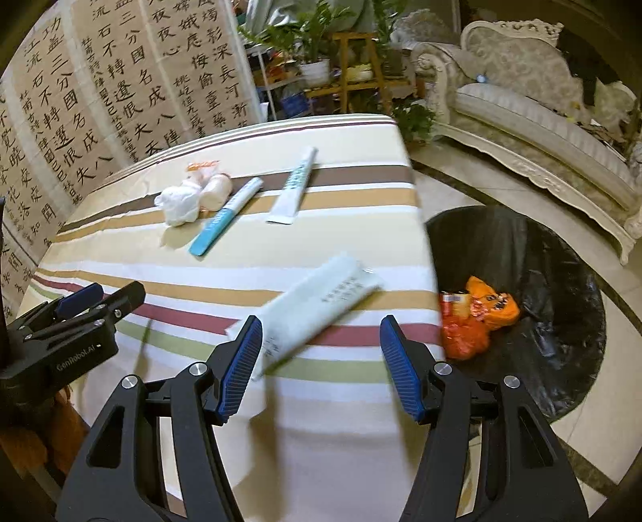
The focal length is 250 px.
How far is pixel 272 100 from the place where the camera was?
116.7 cm

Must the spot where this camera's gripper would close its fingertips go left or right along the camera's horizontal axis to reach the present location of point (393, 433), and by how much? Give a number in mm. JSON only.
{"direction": "right", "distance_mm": 32}

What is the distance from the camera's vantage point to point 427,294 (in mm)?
133

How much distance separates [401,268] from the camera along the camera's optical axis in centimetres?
14.7

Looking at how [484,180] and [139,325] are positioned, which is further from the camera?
[484,180]

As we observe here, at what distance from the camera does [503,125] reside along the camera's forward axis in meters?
0.914

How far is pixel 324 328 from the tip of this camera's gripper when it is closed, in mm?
3

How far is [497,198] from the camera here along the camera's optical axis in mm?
1034

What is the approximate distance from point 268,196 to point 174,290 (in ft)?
0.385

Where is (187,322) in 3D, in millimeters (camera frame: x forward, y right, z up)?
(148, -92, -43)

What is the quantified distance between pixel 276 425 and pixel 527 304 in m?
0.313

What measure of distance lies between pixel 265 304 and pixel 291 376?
0.046 m

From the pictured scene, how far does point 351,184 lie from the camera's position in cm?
21.0

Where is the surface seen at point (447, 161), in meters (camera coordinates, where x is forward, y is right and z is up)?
(1.275, 0.761, 0.593)

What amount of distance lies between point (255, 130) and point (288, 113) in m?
1.128

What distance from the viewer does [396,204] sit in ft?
0.607

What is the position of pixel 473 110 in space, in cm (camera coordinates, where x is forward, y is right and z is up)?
(100.8, 84.7, 83.3)

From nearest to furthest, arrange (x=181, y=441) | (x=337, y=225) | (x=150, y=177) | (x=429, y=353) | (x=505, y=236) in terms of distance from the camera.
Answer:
1. (x=181, y=441)
2. (x=429, y=353)
3. (x=337, y=225)
4. (x=505, y=236)
5. (x=150, y=177)

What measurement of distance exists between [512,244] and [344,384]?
301 mm

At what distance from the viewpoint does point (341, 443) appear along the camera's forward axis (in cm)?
9.2

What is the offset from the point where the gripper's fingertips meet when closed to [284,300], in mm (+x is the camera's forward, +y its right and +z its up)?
(10, -22, 13)

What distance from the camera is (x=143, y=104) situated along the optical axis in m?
0.609

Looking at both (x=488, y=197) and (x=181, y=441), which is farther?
(x=488, y=197)

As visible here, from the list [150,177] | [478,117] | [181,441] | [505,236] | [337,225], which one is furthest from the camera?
[478,117]

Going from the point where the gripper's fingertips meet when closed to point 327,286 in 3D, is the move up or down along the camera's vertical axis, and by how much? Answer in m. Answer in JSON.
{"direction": "up", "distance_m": 0.021}

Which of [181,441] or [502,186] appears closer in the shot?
[181,441]

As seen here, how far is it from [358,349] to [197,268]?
0.136 metres
